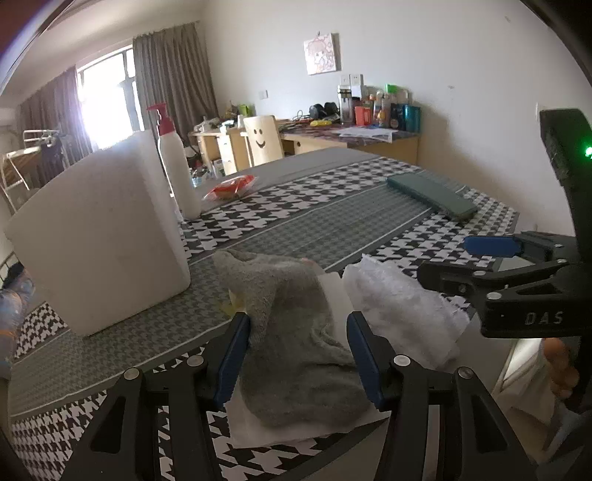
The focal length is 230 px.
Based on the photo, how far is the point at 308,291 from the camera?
0.14 meters

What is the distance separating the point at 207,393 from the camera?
2.53 inches

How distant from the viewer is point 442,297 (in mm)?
160

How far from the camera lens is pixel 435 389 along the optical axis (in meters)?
0.06

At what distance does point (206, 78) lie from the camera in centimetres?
252.8

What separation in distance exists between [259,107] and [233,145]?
0.81 meters

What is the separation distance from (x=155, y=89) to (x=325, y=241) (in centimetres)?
381.4

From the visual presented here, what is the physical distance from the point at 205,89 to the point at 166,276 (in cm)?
384.0

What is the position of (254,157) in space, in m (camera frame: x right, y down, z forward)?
(-0.268, -0.617, 1.288)

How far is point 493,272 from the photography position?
0.08 meters

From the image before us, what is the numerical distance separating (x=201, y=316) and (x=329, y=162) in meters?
0.44

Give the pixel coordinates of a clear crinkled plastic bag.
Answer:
(399, 306)

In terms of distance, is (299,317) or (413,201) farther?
(413,201)

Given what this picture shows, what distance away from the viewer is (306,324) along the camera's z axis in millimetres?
136

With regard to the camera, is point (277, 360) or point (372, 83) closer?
point (277, 360)

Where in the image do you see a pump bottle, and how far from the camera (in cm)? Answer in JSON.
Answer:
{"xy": [177, 166], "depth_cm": 28.1}

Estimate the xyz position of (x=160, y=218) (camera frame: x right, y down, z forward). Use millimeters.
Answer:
(-116, -34, 166)

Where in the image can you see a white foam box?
(100, 237)

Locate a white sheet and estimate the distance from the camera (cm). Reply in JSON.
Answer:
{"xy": [335, 296], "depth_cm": 16.1}

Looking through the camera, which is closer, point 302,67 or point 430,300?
point 430,300

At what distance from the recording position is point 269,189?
0.39 meters
